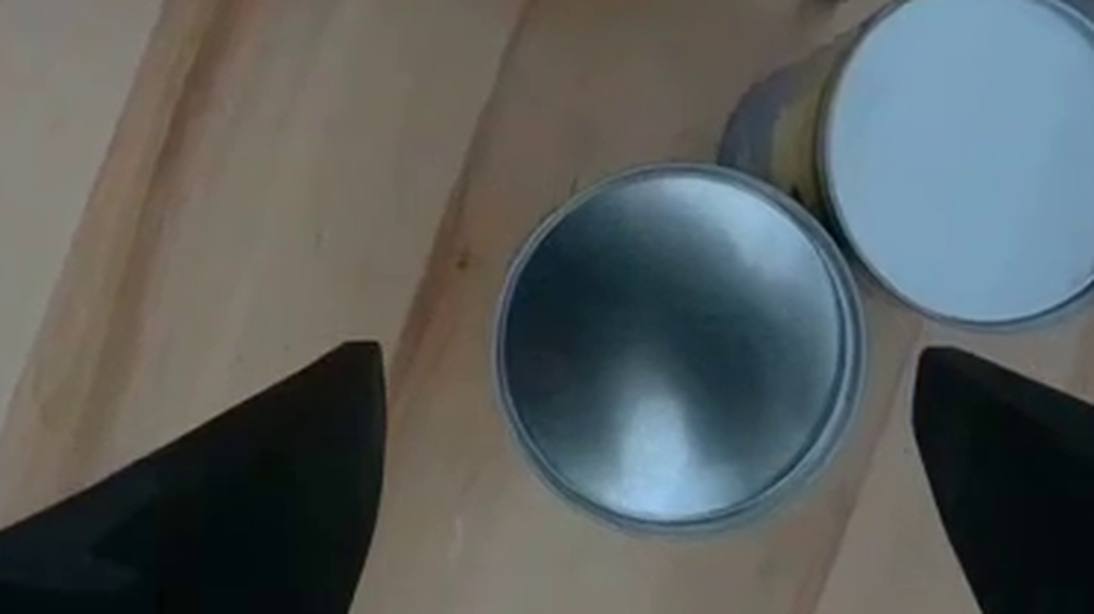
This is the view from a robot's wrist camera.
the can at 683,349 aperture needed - 6.8 cm.
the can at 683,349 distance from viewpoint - 17.4 cm.
